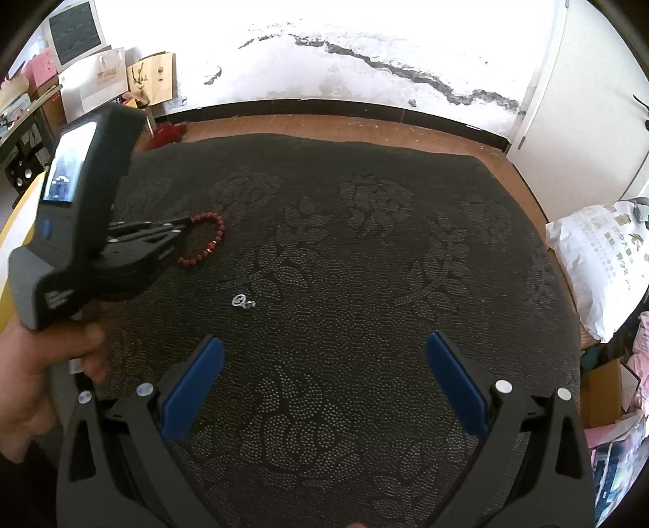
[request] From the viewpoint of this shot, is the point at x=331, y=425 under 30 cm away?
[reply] Yep
